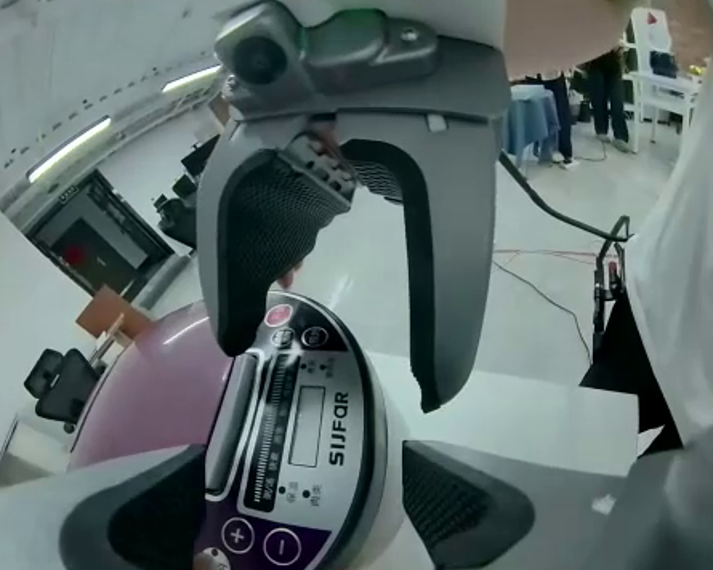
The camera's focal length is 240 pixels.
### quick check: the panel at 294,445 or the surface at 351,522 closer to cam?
surface at 351,522

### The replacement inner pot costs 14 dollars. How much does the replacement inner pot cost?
14 dollars

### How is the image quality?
The picture is a little soft and has wide-angle distortion, but the main objects are clear enough to make out.

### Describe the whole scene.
A kitchen appliance with a control panel and buttons sits on a white surface, with grey and black gripper jaws around and above it. Behind it is a bright room with a pale floor, ceiling lights, a dark doorway and black office chairs. In the upper right, people are standing near a table with a blue cloth and a white chair, and cables lie on the floor.

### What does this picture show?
A grey gripper is held above a purple and silver rice cooker on a white table in a large indoor room.

